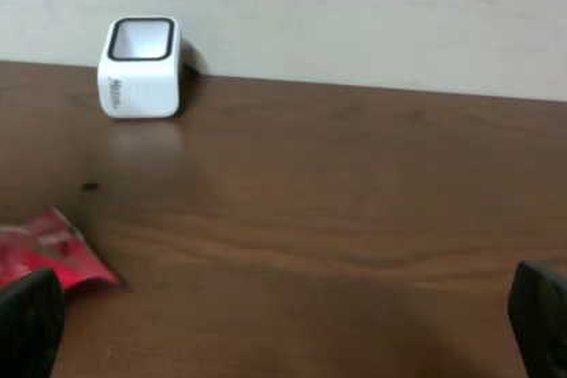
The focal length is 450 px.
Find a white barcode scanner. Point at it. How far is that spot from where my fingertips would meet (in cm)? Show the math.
Where the fingertips would meet: pixel (278, 306), depth ≈ 9.5 cm
White barcode scanner: pixel (139, 67), depth ≈ 47.8 cm
Ahead = object depth - fingertip depth = 47.8 - 9.5 = 38.3 cm
Right of the fingertips ≈ -15.1 cm
Down from the fingertips ≈ -11.6 cm
Total distance = √(ahead² + right² + down²) = √(38.3² + (-15.1)² + (-11.6)²) = 42.8 cm
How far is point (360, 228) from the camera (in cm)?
35.6
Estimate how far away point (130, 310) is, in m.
0.28
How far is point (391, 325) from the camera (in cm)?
27.9
